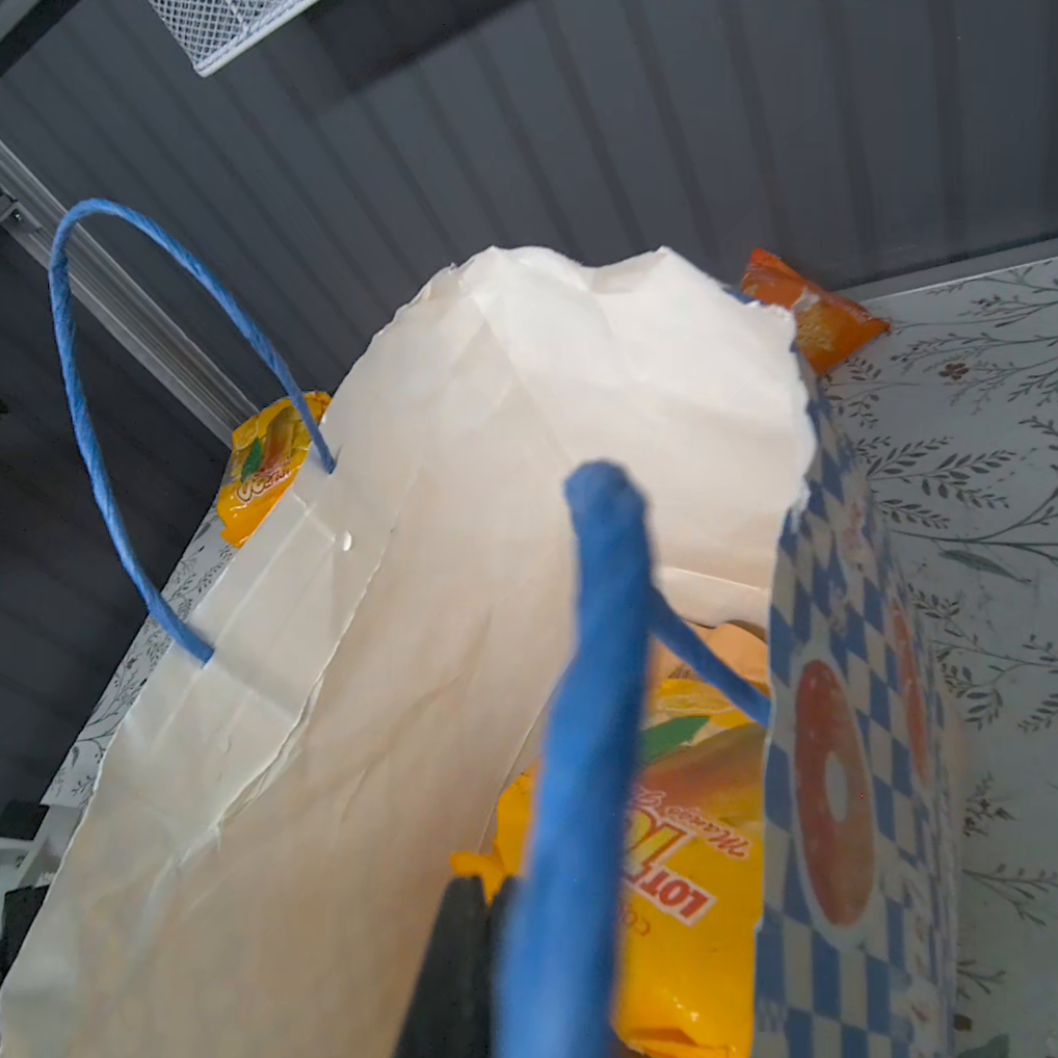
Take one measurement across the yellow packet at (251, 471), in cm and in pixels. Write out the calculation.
Real size ≈ 13.3 cm
Edges: (219, 515), (296, 412)
Apparent size = √((296 - 219)² + (515 - 412)²) = 129 px
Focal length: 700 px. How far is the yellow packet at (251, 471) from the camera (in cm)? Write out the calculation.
Distance from the camera = focal length · real size / apparent size = 700 · 13.3 / 129 = 72.2 cm
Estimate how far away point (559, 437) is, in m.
0.30
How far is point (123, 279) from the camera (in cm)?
82.4
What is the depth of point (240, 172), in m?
0.67
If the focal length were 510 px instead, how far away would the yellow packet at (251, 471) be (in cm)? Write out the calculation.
Distance from the camera = focal length · real size / apparent size = 510 · 13.3 / 129 = 52.6 cm
